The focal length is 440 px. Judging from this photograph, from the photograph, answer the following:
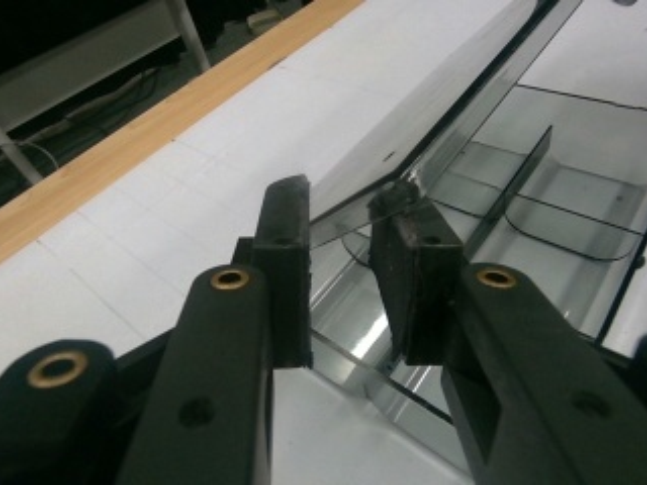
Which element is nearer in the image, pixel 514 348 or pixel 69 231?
pixel 514 348

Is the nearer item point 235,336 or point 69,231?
point 235,336

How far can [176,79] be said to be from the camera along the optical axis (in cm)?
187.2

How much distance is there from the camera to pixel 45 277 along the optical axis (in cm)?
26.7

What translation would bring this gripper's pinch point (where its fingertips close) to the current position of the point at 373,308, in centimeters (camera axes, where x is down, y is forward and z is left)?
(3.6, 10.6, -2.1)

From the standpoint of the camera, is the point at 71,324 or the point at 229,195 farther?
the point at 229,195

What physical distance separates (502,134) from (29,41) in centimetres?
151.6

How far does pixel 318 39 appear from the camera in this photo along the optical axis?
16.41 inches

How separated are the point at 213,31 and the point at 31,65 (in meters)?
0.936

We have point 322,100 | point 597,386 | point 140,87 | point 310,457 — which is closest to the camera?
point 597,386

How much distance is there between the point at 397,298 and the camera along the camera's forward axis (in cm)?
9.2

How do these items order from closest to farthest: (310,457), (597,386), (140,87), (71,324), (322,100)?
(597,386) < (310,457) < (71,324) < (322,100) < (140,87)

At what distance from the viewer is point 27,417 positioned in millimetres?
51

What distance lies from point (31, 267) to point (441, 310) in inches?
11.12

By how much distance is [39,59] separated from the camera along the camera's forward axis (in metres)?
1.332

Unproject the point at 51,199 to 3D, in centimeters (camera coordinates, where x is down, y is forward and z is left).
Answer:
(-3.5, 35.2, 22.1)

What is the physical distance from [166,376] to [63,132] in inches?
79.46

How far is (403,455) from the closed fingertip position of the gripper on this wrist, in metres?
0.110

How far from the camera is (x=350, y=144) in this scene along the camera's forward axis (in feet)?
0.994

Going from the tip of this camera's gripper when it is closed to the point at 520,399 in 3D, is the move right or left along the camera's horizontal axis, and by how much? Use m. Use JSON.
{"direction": "right", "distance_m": 0.022}

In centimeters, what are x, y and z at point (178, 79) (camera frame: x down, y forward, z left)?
(-69.6, 186.6, 61.9)

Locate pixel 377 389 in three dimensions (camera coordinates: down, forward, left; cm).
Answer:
(6.2, 18.6, -2.3)

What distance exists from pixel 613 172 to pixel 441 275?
0.717 feet

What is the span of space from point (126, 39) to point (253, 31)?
0.758m

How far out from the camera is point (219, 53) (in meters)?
1.997

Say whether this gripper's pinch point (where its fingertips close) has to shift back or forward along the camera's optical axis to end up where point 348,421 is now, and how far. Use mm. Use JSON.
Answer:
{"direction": "forward", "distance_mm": 74}

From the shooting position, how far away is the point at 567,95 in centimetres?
29.3
